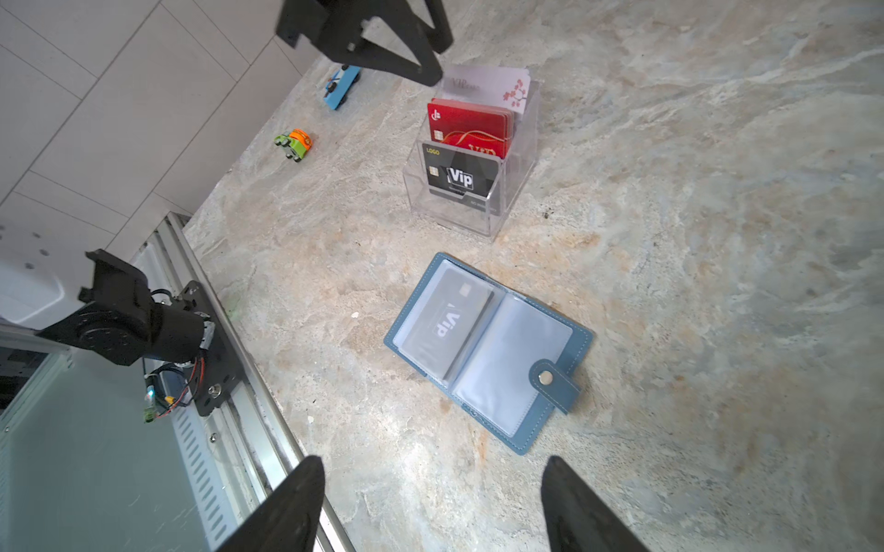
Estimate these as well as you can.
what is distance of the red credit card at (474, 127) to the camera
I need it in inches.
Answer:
The camera is 11.2 in from the red credit card at (474, 127).
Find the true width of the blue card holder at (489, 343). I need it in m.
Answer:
It measures about 0.102 m.
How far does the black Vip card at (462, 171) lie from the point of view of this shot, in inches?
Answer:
Approximately 11.6 in.
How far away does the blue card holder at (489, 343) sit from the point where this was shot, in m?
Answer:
The blue card holder at (489, 343) sits about 0.263 m away.
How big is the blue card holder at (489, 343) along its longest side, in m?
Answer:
Maybe 0.168 m.
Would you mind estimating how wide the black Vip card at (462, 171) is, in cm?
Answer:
5.1 cm
